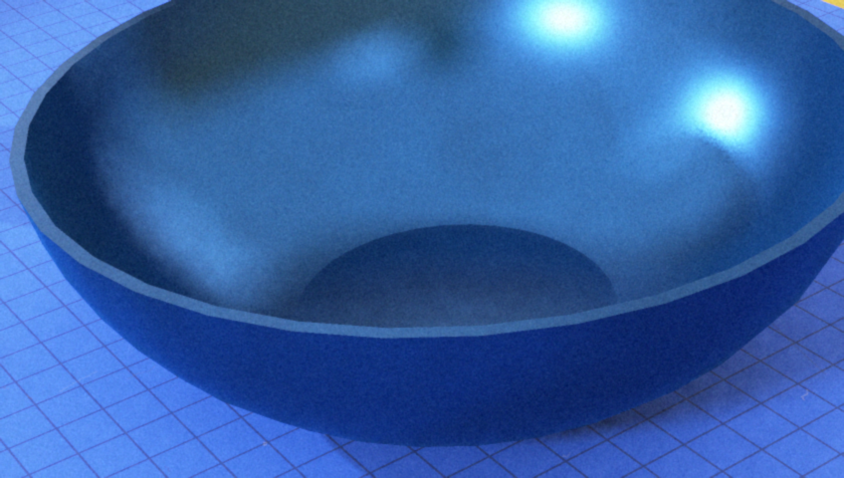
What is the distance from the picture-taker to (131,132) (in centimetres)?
38.3

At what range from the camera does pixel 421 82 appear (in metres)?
0.424

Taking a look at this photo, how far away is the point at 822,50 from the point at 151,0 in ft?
0.882

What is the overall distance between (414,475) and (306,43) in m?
0.139

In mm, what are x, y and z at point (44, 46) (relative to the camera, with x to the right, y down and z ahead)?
(-123, -63, 525)

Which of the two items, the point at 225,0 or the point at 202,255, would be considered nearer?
the point at 202,255

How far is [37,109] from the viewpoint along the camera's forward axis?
0.349 metres

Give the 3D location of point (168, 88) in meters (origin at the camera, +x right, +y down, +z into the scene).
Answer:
(-0.062, -0.037, 0.395)

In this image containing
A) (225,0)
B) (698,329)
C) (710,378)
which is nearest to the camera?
(698,329)

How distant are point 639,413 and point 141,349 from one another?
0.106 m

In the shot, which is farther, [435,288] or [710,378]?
[435,288]

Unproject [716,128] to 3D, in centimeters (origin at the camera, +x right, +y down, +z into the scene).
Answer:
(7.1, -2.7, 39.0)

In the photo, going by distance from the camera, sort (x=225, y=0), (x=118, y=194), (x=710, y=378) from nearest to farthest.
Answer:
(x=710, y=378)
(x=118, y=194)
(x=225, y=0)

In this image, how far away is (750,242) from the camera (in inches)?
14.19

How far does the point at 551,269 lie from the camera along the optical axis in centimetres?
38.2

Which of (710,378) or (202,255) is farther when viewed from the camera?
(202,255)

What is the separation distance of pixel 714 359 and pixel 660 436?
4.0cm

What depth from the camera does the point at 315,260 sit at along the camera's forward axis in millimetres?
391

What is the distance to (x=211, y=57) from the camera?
0.405 meters

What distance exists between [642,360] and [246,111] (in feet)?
0.534

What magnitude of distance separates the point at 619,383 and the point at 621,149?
0.131 m

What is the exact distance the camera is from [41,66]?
1.677 feet

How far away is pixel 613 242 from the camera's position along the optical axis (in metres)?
0.389
